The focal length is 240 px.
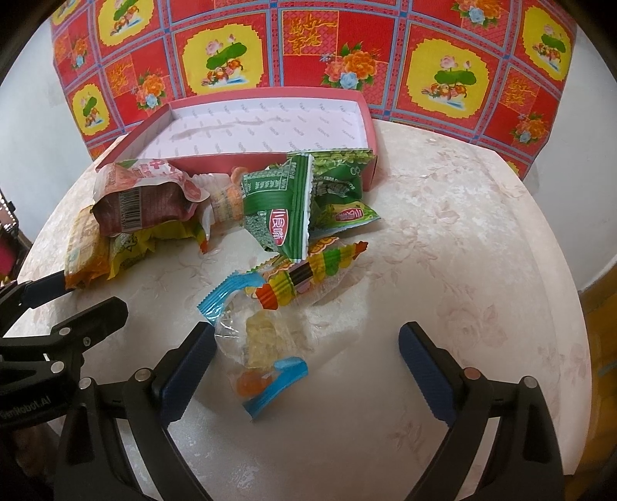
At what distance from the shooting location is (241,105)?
269mm

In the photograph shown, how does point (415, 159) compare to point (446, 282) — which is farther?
point (415, 159)

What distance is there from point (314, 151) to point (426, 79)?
218 mm

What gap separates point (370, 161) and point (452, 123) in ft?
0.744

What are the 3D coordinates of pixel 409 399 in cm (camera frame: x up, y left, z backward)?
(-7.1, -5.0, -9.6)

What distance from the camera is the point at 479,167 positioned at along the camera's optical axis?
0.209 metres

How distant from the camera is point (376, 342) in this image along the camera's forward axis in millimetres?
114

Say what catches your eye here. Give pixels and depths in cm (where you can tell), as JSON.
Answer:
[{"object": "clear blue-edged packet", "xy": [258, 335]}, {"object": "green packet", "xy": [281, 208], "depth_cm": 10.0}]

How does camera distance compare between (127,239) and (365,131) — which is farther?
(365,131)

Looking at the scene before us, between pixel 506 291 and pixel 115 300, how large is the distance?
25.4 centimetres

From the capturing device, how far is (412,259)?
143mm

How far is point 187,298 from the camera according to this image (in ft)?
0.412

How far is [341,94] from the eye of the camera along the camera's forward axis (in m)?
0.249

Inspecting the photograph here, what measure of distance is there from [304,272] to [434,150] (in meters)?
0.233

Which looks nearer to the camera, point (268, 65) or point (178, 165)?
point (178, 165)

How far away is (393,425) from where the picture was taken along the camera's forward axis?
8.9cm

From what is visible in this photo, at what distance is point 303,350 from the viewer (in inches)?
4.40

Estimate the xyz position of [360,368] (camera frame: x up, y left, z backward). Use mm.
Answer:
(-54, -26, -106)
